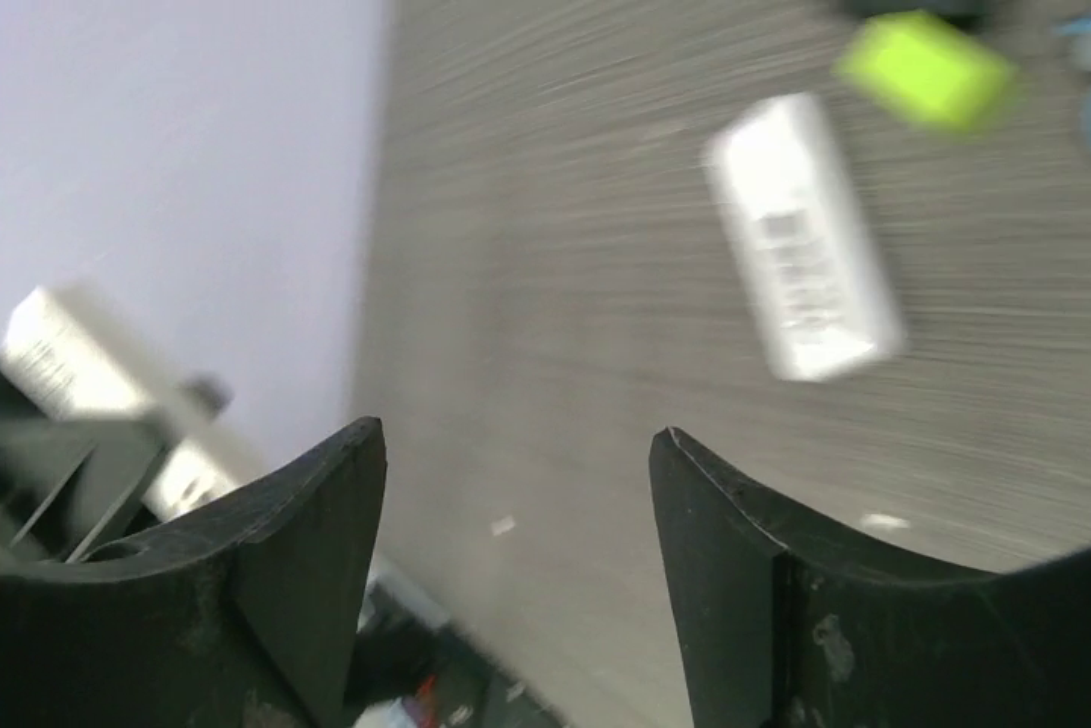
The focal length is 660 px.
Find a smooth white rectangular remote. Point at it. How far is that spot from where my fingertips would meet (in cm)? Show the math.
Where the fingertips would meet: at (516, 440), depth ~ 14.9 cm
Smooth white rectangular remote: at (808, 258), depth ~ 27.9 cm
Forward = object depth - fingertip depth = 27.9 - 14.9 = 13.0 cm
Right of the fingertips ~ 12.2 cm
Down from the fingertips ~ -6.3 cm
Total distance = sqrt(forward**2 + right**2 + down**2) = sqrt(13.0**2 + 12.2**2 + (-6.3)**2) = 18.9 cm
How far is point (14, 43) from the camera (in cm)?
58.6
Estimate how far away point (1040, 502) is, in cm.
23.0
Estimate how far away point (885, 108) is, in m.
0.277
